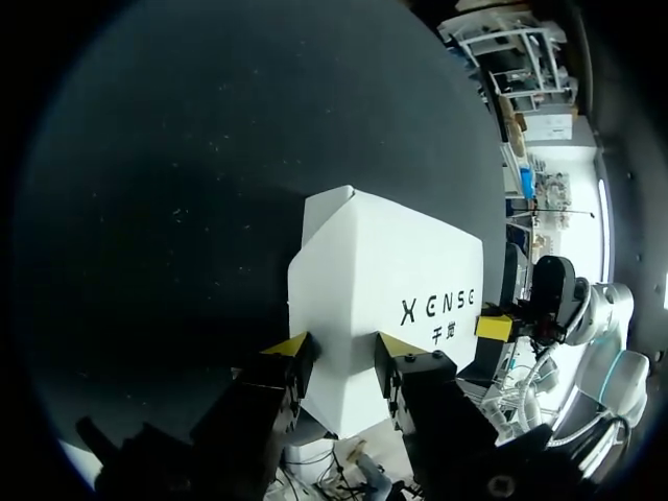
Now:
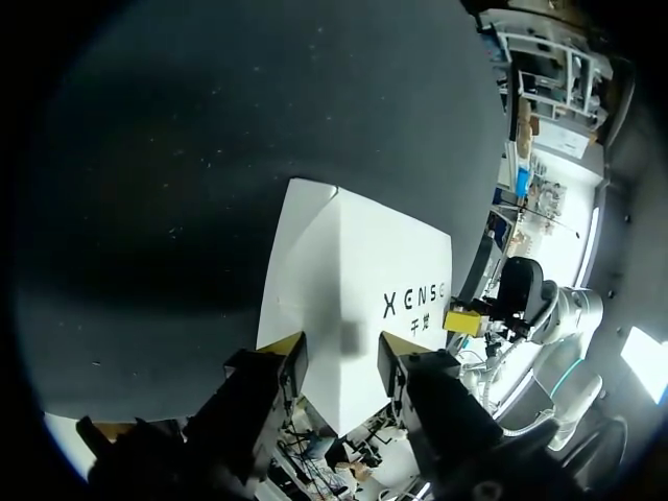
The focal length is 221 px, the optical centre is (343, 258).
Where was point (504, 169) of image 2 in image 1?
[508, 177]
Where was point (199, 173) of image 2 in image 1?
[207, 162]
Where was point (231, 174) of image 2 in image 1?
[239, 163]
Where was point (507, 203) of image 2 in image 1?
[519, 210]
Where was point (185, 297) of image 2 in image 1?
[190, 299]
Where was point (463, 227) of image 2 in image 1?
[485, 229]
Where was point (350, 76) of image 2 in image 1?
[337, 82]
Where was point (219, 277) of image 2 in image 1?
[231, 275]
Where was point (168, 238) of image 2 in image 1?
[173, 226]
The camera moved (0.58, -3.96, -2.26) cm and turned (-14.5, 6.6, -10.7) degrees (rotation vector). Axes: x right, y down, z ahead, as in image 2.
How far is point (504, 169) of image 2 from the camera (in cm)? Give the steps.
Same point in image 1: (508, 177)
Lens distortion: too large to triangulate
Estimated depth ~ 146.1 cm
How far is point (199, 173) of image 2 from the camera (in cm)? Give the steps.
Same point in image 1: (207, 162)
Lens distortion: too large to triangulate
Estimated depth ~ 8.8 cm
